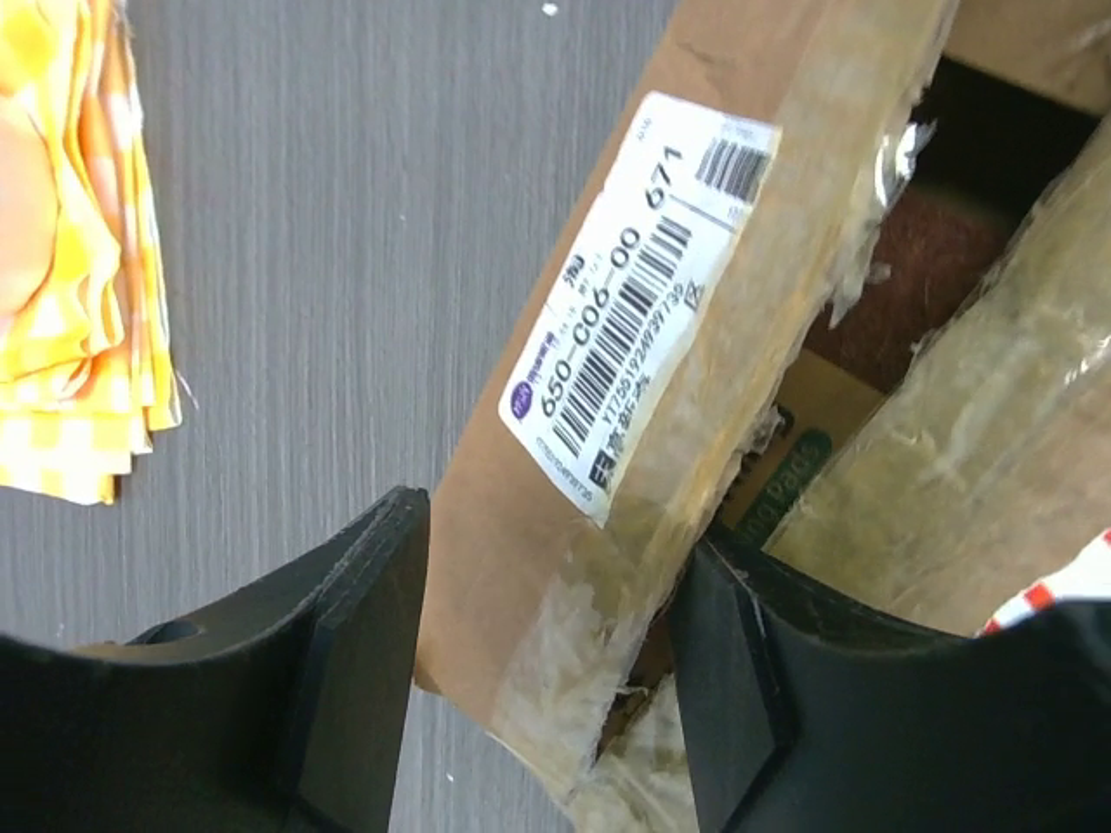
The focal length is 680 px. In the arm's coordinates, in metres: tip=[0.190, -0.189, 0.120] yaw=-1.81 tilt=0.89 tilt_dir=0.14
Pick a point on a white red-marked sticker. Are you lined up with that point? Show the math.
White red-marked sticker: at (1085, 577)
Going straight down, the gripper lands at: (541, 503)
Gap right in the image ≈ 0.094 m
Gap up in the image ≈ -0.001 m
Image right, in the arm's axes = (cos(yaw), sin(yaw)) = (cos(-1.81), sin(-1.81)) = (-0.237, -0.972)
Image up, in the arm's axes = (-sin(yaw), cos(yaw)) = (0.972, -0.237)
Move = gap right * image right + gap up * image up = 0.094 * (-0.237, -0.972) + (-0.001) * (0.972, -0.237) = (-0.023, -0.091) m
New position = tip + move = (0.190, -0.189) + (-0.023, -0.091) = (0.167, -0.280) m
Distance to move = sqrt((-0.023)^2 + (-0.091)^2) = 0.094 m
Lined up (within 0.02 m)? 0.094 >= 0.02, so no
